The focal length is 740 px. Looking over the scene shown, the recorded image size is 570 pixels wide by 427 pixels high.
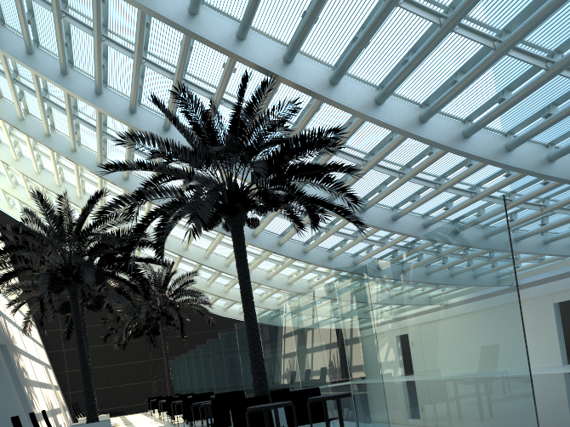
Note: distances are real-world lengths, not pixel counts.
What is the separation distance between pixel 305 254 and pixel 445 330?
1803cm

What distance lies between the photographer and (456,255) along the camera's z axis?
27.6 feet

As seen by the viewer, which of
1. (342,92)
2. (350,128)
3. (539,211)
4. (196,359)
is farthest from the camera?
(196,359)

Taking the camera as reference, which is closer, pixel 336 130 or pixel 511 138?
pixel 336 130

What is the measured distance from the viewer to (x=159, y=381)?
4256 cm

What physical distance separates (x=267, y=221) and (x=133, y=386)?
2186 cm

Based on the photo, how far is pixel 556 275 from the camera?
26244mm

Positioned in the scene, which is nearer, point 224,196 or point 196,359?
point 224,196

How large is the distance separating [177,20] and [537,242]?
508 inches

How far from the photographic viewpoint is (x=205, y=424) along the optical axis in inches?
846

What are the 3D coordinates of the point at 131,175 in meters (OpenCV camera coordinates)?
(-5.23, -1.24, 25.95)

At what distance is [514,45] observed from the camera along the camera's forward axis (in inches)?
476

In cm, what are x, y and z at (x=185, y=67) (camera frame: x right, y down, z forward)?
(-214, -304, 1672)

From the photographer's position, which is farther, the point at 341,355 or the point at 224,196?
the point at 224,196

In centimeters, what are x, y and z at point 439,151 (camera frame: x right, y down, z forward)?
(328, -126, 1633)

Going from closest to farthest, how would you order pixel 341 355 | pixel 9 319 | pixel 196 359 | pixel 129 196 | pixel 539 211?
pixel 341 355 < pixel 129 196 < pixel 539 211 < pixel 9 319 < pixel 196 359

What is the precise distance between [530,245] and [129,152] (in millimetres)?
12266

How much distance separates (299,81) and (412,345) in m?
6.68

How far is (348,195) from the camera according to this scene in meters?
14.6

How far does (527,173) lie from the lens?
15.6m

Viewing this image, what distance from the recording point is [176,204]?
14.5 m

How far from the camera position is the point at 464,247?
27.0ft

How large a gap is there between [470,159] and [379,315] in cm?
745
